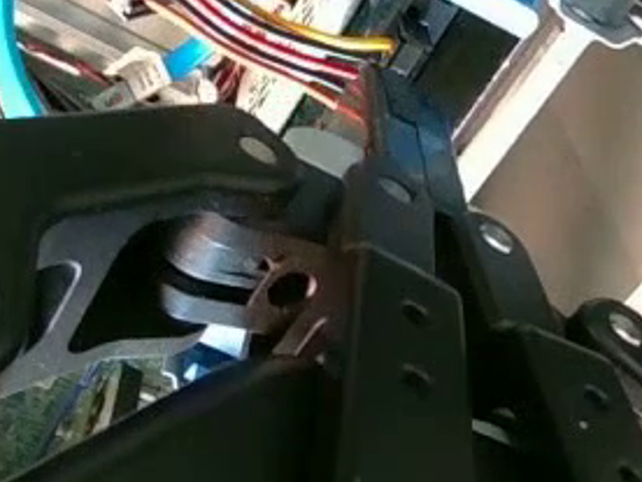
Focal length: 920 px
Is it pixel <515, 82> or pixel <631, 96> that's closer to the camera? Tell me briefly. Answer: That would be pixel <515, 82>.
Which has more distance from the camera: pixel <559, 136> or pixel <326, 303>? Tell me briefly. Answer: Farther: pixel <559, 136>
How far is pixel <631, 96> to pixel <243, 154>? Tell me briefly. Answer: roughly 6.8 in
distance pixel <578, 91> and pixel <559, 136>
Tell me briefly. Answer: Roughly 0.6 in.
